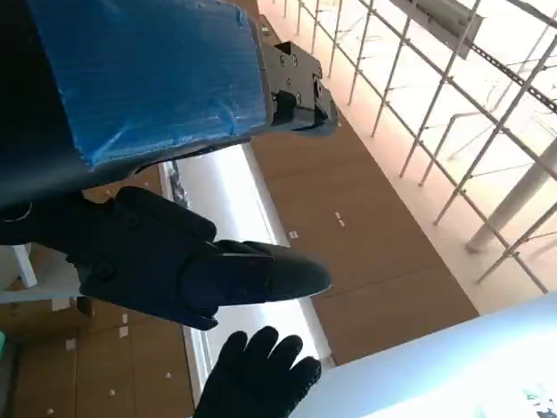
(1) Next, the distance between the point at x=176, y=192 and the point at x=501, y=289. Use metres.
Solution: 2.521 metres
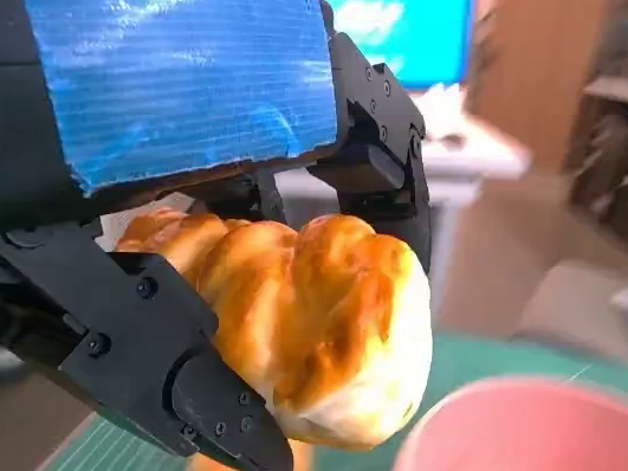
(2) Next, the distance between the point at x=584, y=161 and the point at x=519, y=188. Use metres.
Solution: 0.608 metres
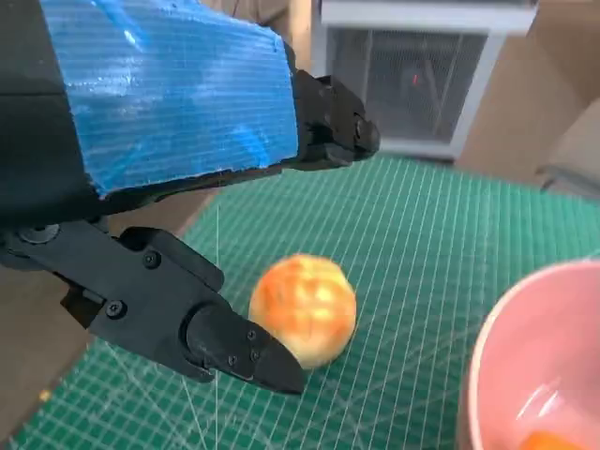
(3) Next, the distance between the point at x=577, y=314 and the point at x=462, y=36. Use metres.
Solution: 1.358 metres
